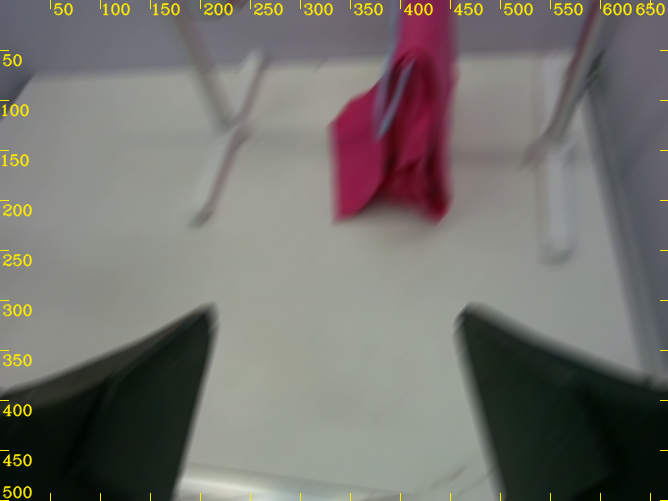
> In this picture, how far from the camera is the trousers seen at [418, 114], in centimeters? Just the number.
42
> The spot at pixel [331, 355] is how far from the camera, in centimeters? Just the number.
50
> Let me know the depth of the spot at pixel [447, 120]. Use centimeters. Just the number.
48
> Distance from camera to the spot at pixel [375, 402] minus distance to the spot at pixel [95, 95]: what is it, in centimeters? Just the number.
-36
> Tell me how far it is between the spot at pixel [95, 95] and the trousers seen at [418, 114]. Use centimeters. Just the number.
73
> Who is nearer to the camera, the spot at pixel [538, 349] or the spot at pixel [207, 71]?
spot at pixel [538, 349]
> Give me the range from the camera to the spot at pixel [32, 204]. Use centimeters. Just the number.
70
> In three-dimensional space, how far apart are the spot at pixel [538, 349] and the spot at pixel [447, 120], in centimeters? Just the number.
43
